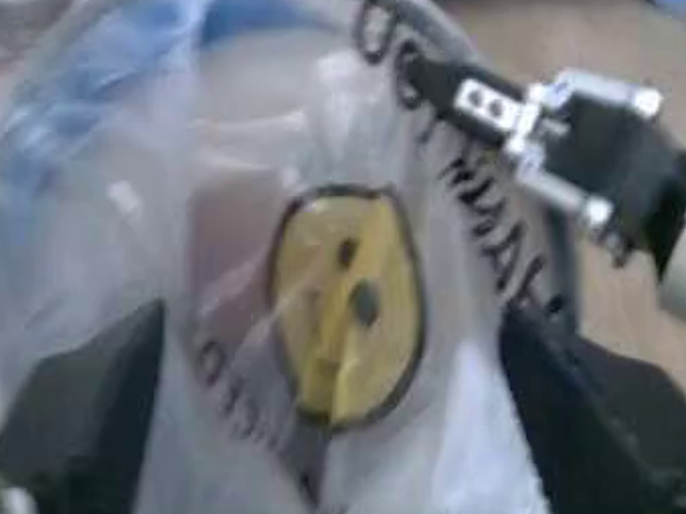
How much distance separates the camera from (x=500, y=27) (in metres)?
1.086

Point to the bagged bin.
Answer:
[343, 322]

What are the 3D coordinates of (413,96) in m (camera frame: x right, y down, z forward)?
(0.033, -0.057, 0.329)

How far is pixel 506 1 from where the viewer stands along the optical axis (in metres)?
1.128

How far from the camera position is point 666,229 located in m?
0.281

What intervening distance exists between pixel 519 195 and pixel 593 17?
0.929 meters

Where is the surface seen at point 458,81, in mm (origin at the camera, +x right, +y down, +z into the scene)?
(53, -60, 320)

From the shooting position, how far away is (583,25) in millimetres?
1125

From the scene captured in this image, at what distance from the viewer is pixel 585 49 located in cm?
109.1

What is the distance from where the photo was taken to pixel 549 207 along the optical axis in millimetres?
309

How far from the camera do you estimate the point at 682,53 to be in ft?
3.687

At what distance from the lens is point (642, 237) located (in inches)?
11.28
